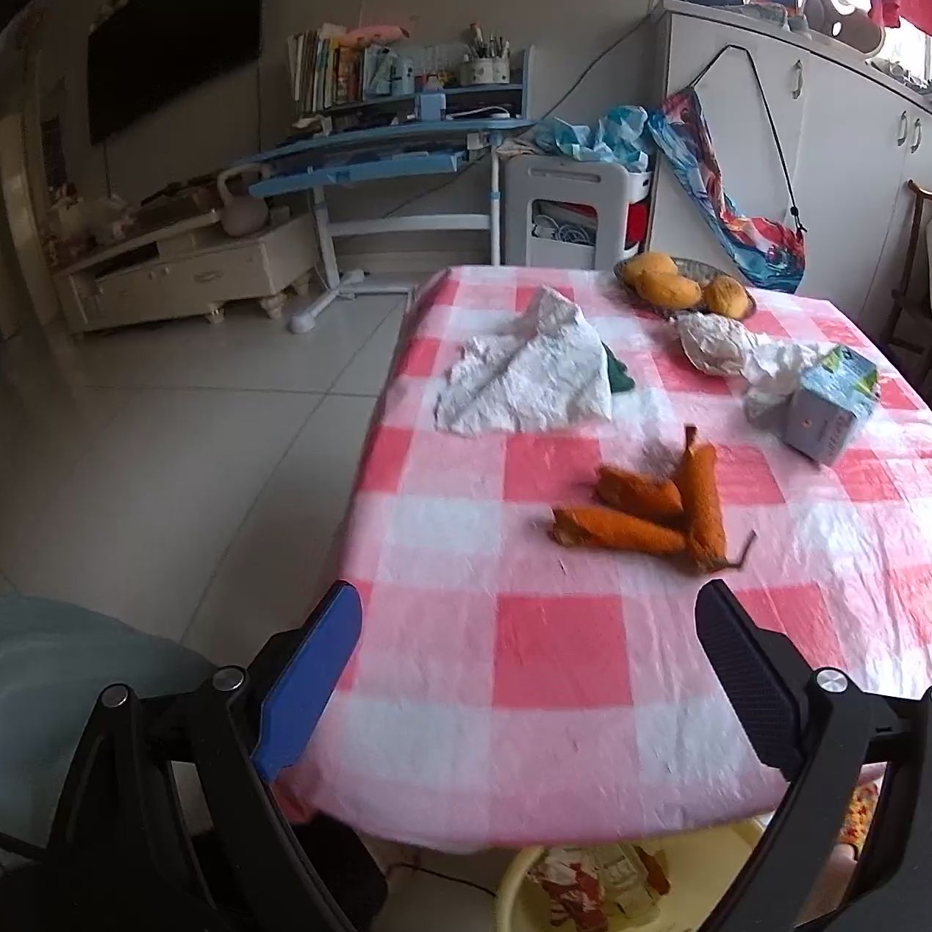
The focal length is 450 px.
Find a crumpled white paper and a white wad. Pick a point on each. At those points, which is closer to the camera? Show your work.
Crumpled white paper: pixel (528, 367), depth ≈ 28.6 cm
White wad: pixel (719, 345), depth ≈ 32.4 cm
Compare the depths: 28.6 < 32.4
Closer: crumpled white paper
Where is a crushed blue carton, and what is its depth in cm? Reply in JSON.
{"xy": [833, 403], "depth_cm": 23.4}
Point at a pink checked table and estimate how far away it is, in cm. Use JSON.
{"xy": [566, 660], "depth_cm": 17.4}
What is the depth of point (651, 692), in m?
0.163
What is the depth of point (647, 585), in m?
0.201
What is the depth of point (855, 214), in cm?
94.0
